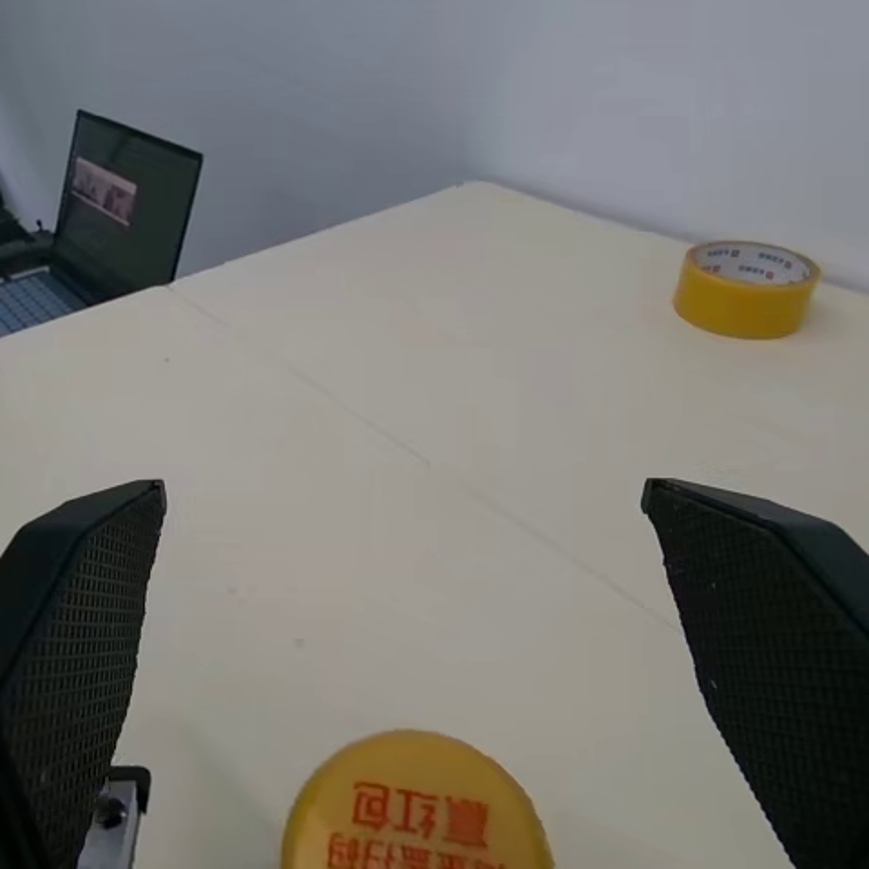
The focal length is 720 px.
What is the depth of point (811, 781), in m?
0.07
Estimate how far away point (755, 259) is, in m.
0.52
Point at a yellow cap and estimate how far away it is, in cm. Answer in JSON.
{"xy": [406, 797], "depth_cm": 10.7}
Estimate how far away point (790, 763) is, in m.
0.07
